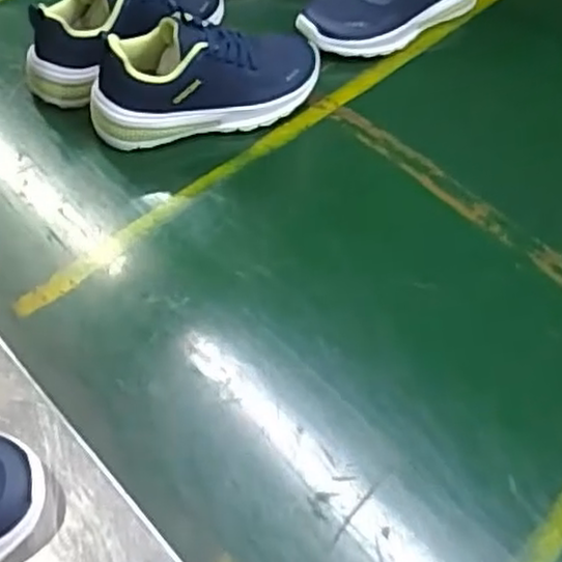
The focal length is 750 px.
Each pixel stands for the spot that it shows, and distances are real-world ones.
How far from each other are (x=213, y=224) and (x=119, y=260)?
0.09 metres

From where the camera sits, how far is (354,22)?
2.412 feet

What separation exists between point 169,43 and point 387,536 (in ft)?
1.36

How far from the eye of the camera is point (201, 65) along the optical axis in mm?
621

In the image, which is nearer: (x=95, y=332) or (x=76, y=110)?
(x=95, y=332)

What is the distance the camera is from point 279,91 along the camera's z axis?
2.222 ft

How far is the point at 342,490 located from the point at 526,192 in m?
0.40

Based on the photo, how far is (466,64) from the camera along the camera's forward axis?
0.81 meters

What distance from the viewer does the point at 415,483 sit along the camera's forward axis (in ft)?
1.76

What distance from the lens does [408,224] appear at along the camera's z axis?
0.65 m

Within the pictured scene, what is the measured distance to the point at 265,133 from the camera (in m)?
0.69

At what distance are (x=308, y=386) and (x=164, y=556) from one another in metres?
0.16

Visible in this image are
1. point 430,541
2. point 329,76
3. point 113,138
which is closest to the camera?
point 430,541

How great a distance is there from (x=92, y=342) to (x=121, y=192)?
145 millimetres

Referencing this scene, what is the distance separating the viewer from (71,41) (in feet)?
2.04

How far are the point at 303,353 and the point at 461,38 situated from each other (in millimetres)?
437

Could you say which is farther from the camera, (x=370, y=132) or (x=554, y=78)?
(x=554, y=78)

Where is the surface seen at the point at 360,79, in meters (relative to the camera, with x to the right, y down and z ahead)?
(0.077, -0.198, 0.734)

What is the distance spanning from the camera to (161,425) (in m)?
0.52

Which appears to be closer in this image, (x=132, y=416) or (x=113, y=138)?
(x=132, y=416)

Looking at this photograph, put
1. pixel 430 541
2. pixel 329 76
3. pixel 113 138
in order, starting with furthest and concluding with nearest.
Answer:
1. pixel 329 76
2. pixel 113 138
3. pixel 430 541

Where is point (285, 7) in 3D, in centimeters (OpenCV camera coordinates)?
(0.6, -30.4, 81.2)

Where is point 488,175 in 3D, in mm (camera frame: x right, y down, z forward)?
(205, -108, 783)
